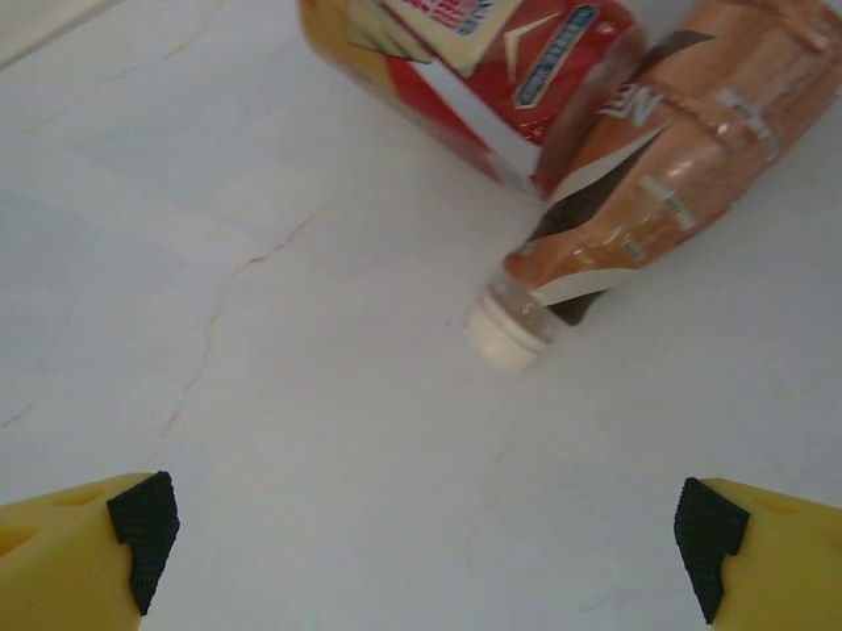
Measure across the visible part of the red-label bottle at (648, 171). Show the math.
Actual size ≈ 5.0 cm
Edge pixels: (597, 121), (706, 227)
Size in pixels = √((706 - 597)² + (227 - 121)²) = 152 px
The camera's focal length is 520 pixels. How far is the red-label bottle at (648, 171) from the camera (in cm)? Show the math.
Distance from the camera = focal length · actual size / size in pixels = 520 · 5.0 / 152 = 17.1 cm
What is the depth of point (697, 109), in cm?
15.1
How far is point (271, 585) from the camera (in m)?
0.240
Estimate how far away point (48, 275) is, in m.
0.343
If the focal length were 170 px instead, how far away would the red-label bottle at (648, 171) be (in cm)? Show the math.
Distance from the camera = focal length · actual size / size in pixels = 170 · 5.0 / 152 = 5.6 cm
